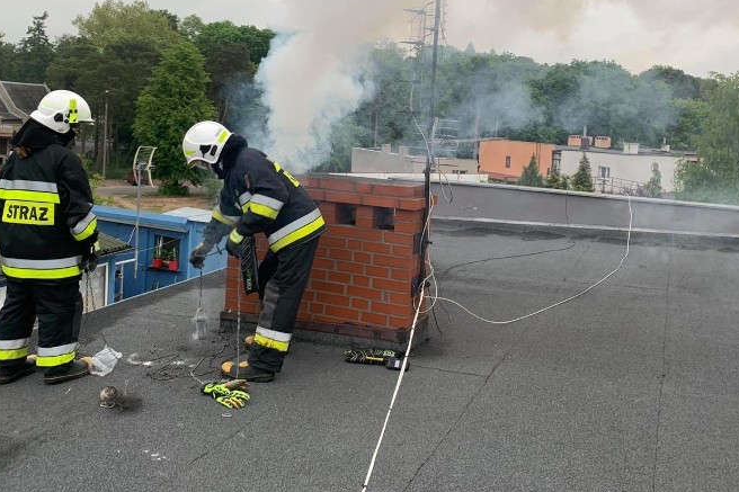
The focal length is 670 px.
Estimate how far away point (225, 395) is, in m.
3.797
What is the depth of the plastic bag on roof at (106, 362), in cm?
427.3
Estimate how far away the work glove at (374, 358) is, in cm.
441.0
